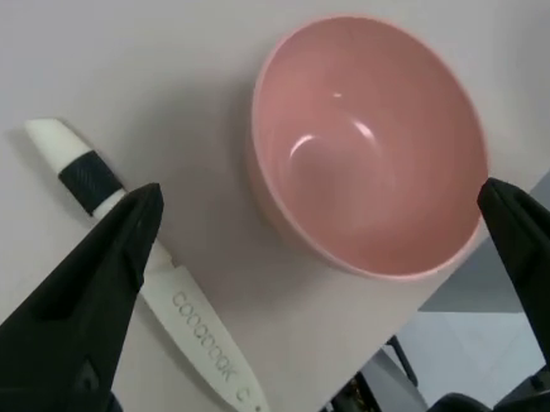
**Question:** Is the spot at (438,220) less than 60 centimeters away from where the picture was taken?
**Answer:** Yep

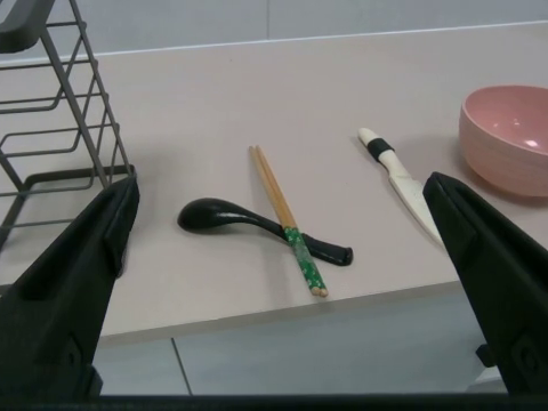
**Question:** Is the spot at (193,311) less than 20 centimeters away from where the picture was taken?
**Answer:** Nope

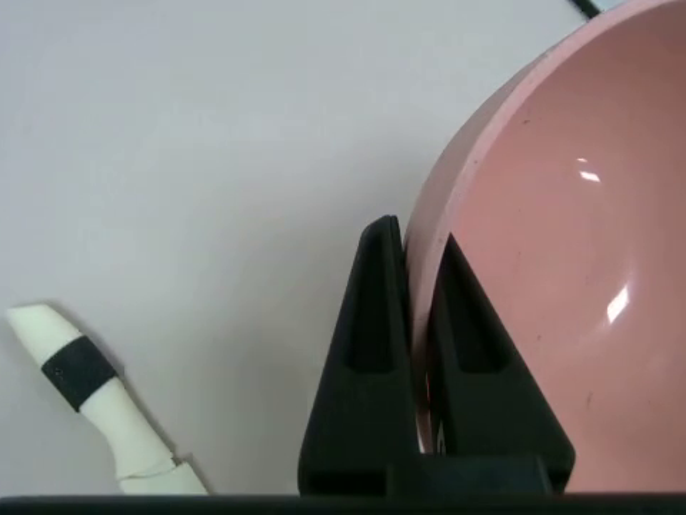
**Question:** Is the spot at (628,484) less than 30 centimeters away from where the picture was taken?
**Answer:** Yep

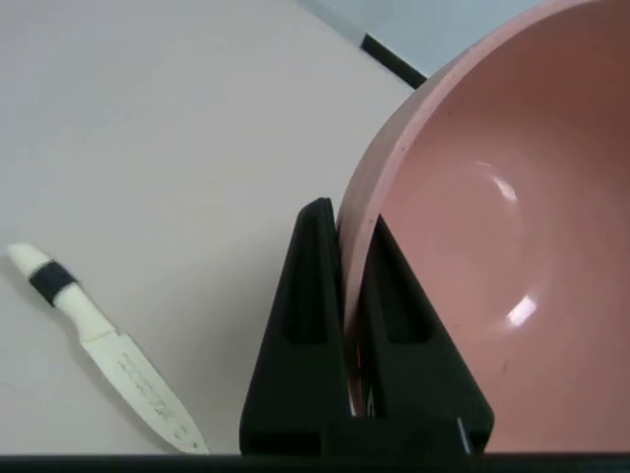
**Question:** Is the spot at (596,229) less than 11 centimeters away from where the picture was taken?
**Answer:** Nope

